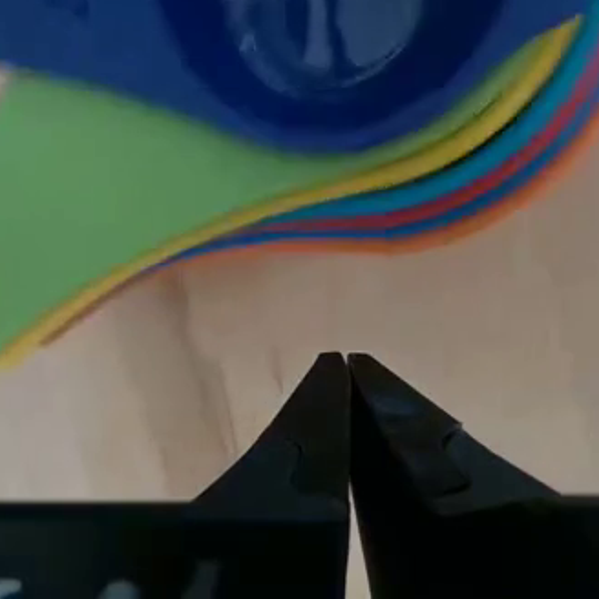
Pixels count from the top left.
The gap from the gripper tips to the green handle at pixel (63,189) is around 5.9 cm.
